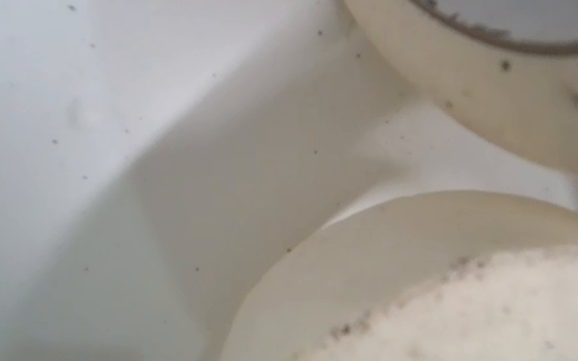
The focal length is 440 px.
Let me know the depth of point (54, 203). -> around 8.7 cm
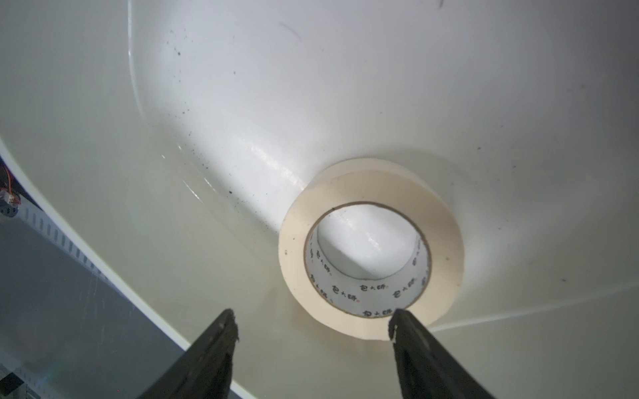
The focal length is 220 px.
Let me know the depth of the tape roll located at (294, 256). -> around 15.2 cm
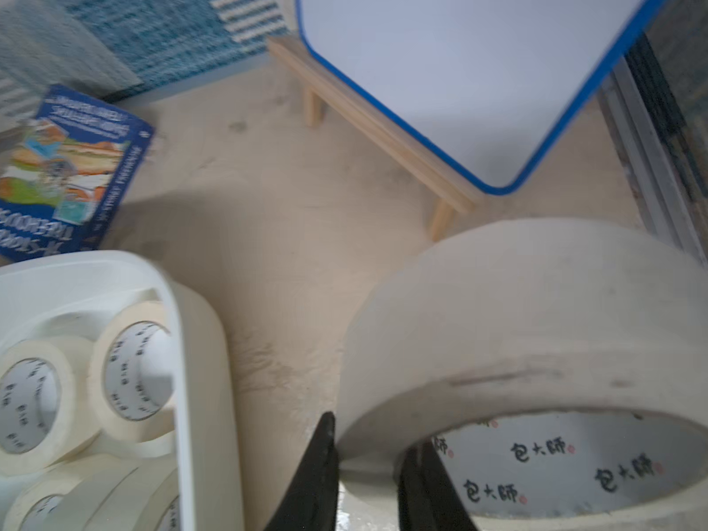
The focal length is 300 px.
Let me know the depth of point (332, 17). -> around 21.7 cm
